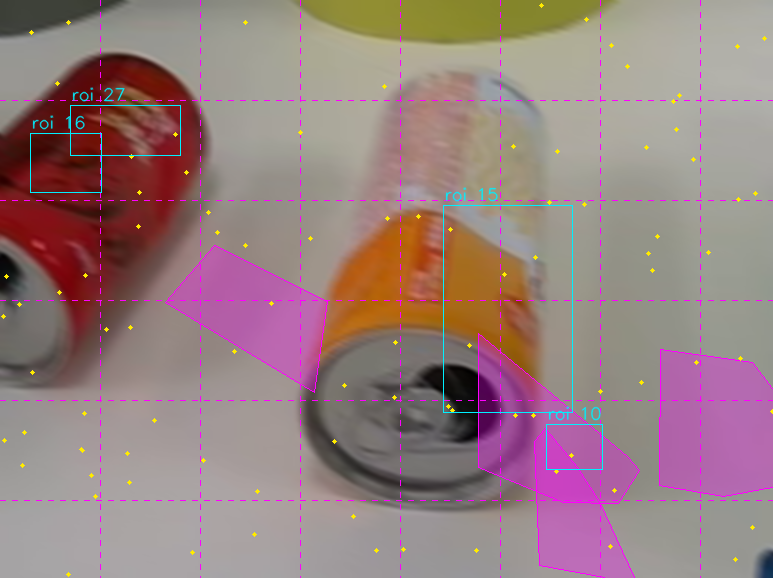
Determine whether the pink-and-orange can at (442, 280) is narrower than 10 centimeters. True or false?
True.
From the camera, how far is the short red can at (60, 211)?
About 30 centimeters.
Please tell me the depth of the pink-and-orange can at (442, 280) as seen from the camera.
About 26 centimeters.
